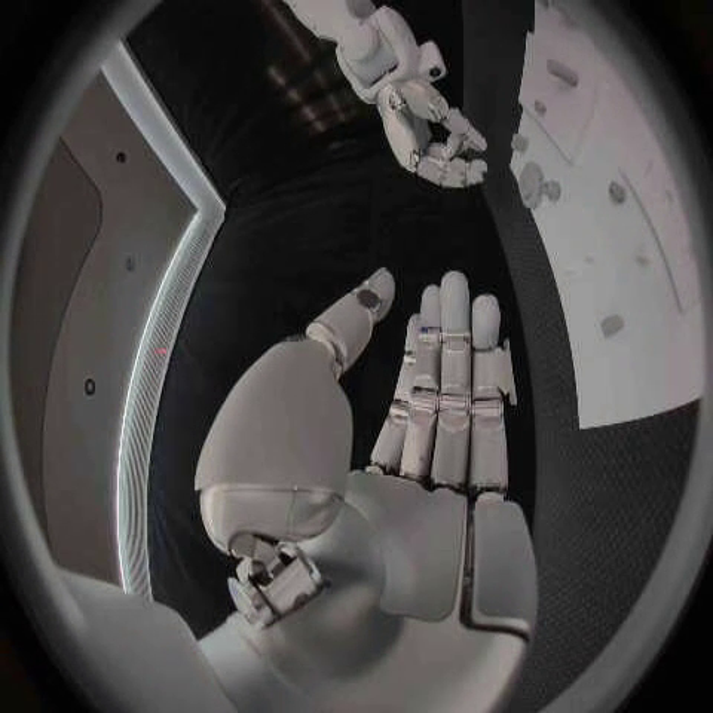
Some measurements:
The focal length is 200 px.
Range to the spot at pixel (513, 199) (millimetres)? In this image, the depth of the spot at pixel (513, 199) is roughly 261 millimetres.
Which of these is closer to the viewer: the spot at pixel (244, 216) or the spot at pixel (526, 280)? When the spot at pixel (244, 216) and the spot at pixel (526, 280) are compared by distance to the camera, the closer is the spot at pixel (526, 280).
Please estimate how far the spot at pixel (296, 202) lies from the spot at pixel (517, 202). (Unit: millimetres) The vector from the spot at pixel (296, 202) to the spot at pixel (517, 202) has a length of 1189 millimetres.
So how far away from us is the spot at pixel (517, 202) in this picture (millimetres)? From the lens, the spot at pixel (517, 202) is about 248 millimetres away.
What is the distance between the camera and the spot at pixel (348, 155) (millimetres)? The range from the camera to the spot at pixel (348, 155) is 1086 millimetres.
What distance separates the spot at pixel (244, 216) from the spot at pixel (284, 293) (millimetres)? Measured in 3D, the distance from the spot at pixel (244, 216) to the spot at pixel (284, 293) is 846 millimetres.
